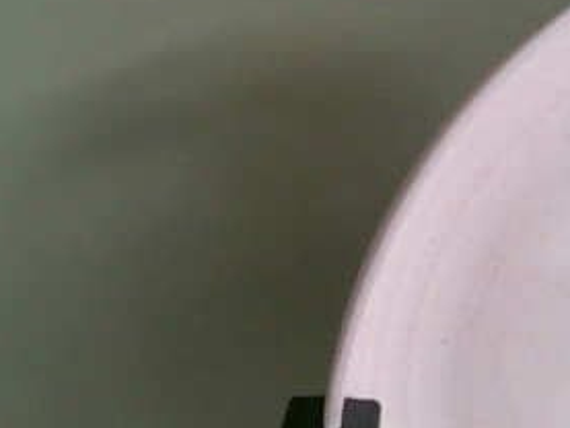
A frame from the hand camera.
Q: Give me the range from the camera to the spot at column 447, row 1.
A: 0.204 meters
B: 0.308 meters
C: 0.090 meters
D: 0.136 meters
A: B: 0.308 meters
Q: Which would the camera see as farther away: the spot at column 519, row 87 or the spot at column 336, row 46?
A: the spot at column 519, row 87
B: the spot at column 336, row 46
A: B: the spot at column 336, row 46
Q: Let me know the depth of the spot at column 132, row 143.
A: 0.450 meters
B: 0.205 meters
C: 0.667 meters
D: 0.303 meters
A: D: 0.303 meters
